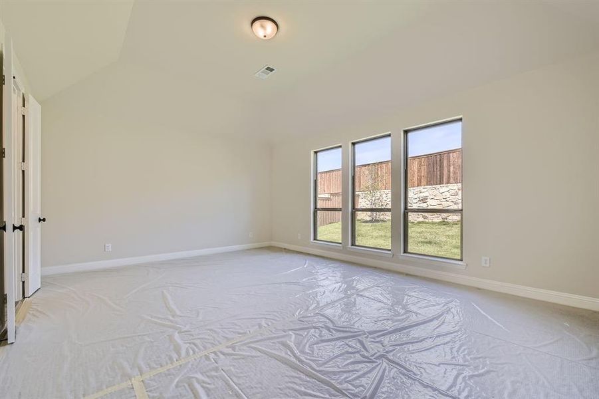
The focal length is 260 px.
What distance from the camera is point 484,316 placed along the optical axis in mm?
2486

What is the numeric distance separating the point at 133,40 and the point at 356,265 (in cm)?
450

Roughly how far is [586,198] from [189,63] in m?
4.95

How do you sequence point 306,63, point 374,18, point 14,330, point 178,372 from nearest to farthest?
point 178,372, point 14,330, point 374,18, point 306,63

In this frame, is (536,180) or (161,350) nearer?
(161,350)

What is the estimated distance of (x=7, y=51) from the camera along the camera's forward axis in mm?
1915

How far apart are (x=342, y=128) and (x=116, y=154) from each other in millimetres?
4074

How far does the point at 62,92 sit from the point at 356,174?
4.83m

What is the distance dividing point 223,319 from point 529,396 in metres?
2.23

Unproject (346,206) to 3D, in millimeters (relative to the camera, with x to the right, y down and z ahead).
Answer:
(909, 136, 5047)

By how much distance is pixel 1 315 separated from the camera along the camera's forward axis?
217 centimetres

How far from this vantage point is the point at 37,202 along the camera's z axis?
10.2 ft

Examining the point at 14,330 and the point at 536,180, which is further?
the point at 536,180

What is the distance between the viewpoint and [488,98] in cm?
328

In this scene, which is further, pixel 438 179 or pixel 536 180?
pixel 438 179

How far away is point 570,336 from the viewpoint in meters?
2.09

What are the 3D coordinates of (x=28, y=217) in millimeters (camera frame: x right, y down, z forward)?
(-2966, 193, 2824)

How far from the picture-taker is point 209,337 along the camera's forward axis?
6.88 ft

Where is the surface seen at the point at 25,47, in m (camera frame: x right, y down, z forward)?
(-2.53, -1.41, 2.39)

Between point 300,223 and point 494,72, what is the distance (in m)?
4.16

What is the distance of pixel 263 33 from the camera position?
295 centimetres

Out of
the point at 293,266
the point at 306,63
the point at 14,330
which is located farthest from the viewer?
the point at 293,266

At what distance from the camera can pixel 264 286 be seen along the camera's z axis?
3.36 metres
